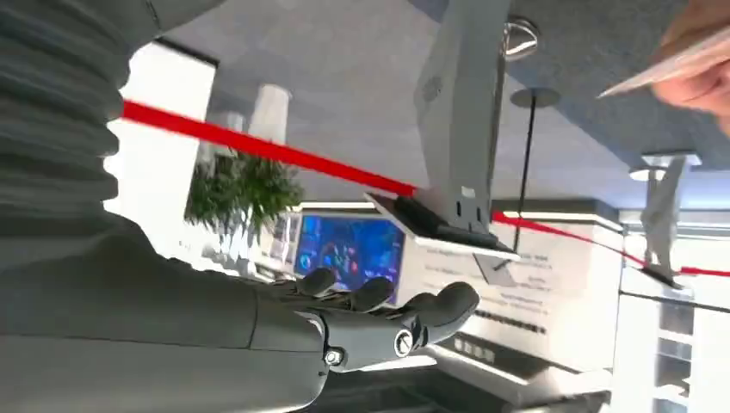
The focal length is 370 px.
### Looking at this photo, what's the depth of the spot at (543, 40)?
Its depth is about 68in.

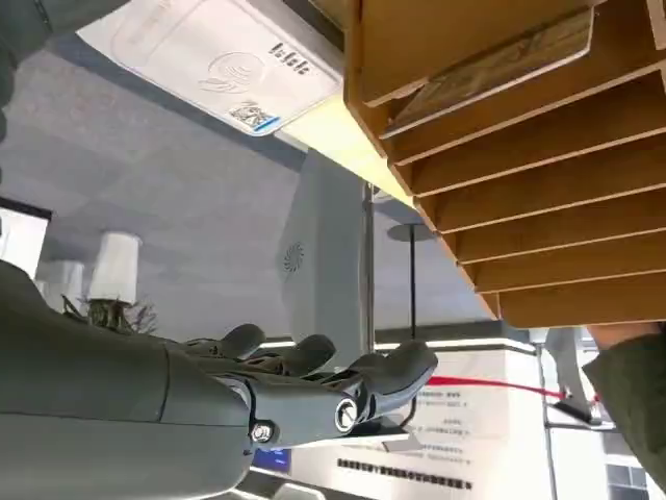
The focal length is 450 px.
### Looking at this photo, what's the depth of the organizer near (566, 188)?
Its depth is about 8in.

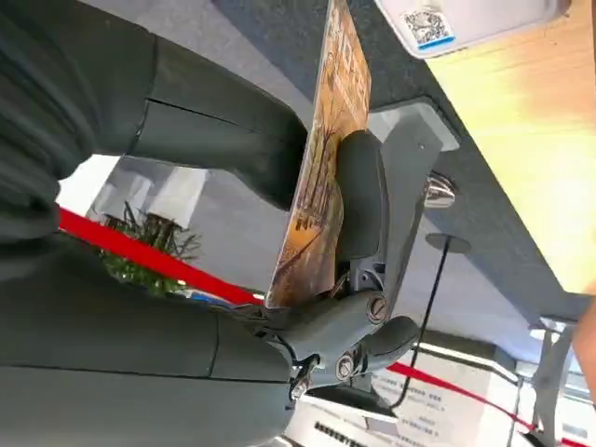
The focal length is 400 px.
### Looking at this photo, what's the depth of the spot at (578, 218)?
Its depth is about 14in.

